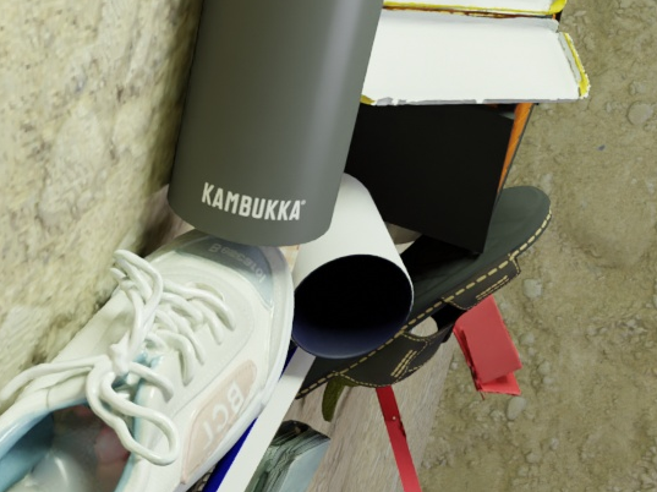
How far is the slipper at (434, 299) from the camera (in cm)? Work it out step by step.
Opposite edges: (301, 395), (518, 186)
Physical size across the line of sight ≈ 24.0 cm
Apparent size = √((518 - 301)² + (395 - 186)²) = 301 px
Focal length ≈ 1120 px
Distance from the camera = focal length · physical size / apparent size = 1120 · 24.0 / 301 = 89.3 cm
